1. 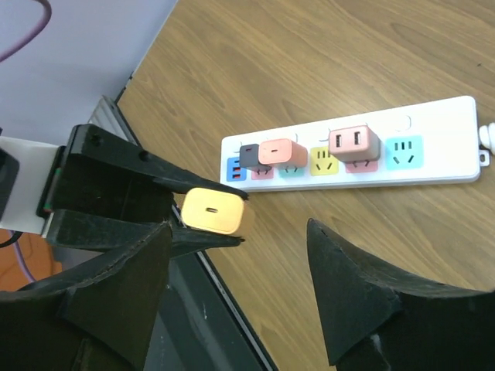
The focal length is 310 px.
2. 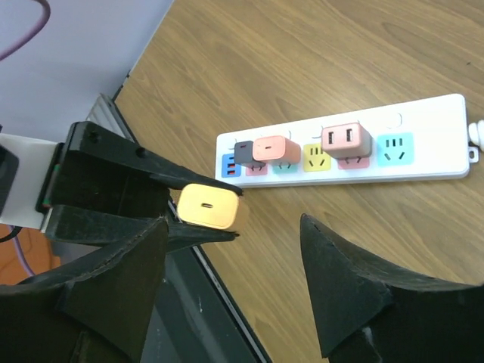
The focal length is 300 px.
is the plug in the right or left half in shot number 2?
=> right
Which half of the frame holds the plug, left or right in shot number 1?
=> right
